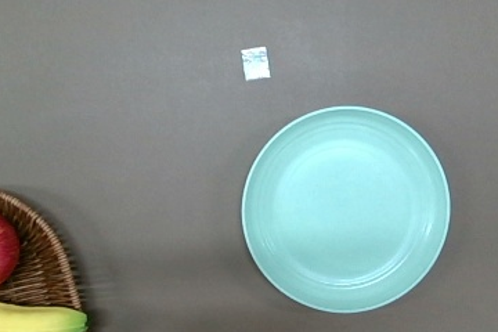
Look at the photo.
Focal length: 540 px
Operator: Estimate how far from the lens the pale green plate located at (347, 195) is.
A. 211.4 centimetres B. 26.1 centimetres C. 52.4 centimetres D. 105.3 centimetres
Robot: C
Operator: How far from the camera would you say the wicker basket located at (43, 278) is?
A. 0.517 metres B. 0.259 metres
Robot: A
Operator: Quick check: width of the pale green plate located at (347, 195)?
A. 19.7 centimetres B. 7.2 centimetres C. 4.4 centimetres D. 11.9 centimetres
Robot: A
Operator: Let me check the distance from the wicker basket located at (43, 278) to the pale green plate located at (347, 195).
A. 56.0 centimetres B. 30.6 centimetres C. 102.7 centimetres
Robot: B
